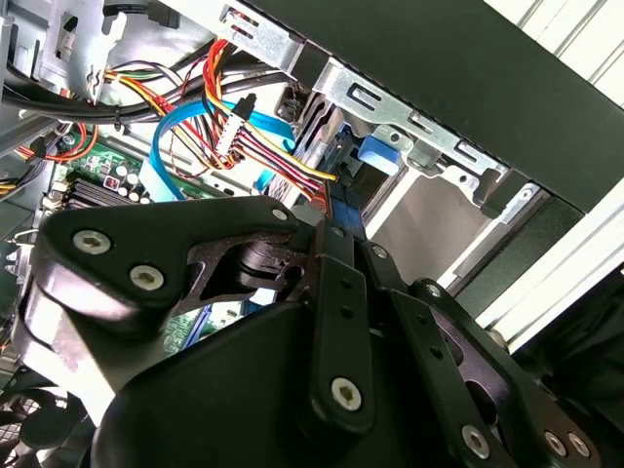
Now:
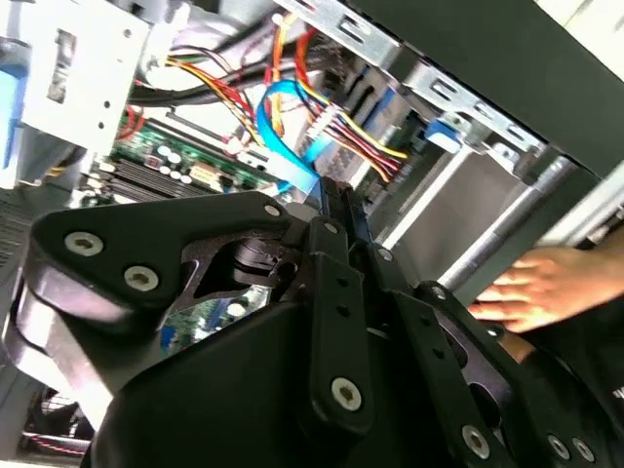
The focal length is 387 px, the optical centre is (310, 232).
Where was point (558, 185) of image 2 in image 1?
[527, 218]
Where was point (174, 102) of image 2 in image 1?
[119, 119]
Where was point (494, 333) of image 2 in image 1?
hidden
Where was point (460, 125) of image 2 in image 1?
[399, 142]
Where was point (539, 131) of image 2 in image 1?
[492, 149]
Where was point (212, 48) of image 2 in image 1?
[170, 64]
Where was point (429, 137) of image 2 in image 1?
[362, 157]
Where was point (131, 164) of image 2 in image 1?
[88, 184]
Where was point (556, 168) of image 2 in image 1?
[524, 197]
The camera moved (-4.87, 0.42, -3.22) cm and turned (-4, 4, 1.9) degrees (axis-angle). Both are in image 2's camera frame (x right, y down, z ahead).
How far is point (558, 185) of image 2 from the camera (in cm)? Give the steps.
Same point in image 1: (527, 218)
Lens distortion: small
Corrected for the turn = (527, 218) rotated by (4, -4, -1.9) degrees = (493, 185)
Parallax in x = 493 − 558 = -65 px
Pixels from centre = 493 − 310 = 183 px
Depth = (focal length × move right − pixels from centre × move ahead) ÷ parallax = (387 × (-4.87) − 183 × (-3.22)) ÷ (-65) = (-1884.69 − (-589.26)) ÷ (-65) = -1295.43 ÷ (-65) = 19.9 cm
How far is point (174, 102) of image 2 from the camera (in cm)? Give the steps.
Same point in image 1: (119, 119)
Lens distortion: small
Corrected for the turn = (119, 119) rotated by (4, -4, -1.9) degrees = (75, 91)
Parallax in x = 75 − 174 = -99 px
Pixels from centre = 75 − 310 = -235 px
Depth = (focal length × move right − pixels from centre × move ahead) ÷ parallax = (387 × (-4.87) − (-235) × (-3.22)) ÷ (-99) = (-1884.69 − 756.7) ÷ (-99) = -2641.39 ÷ (-99) = 26.7 cm
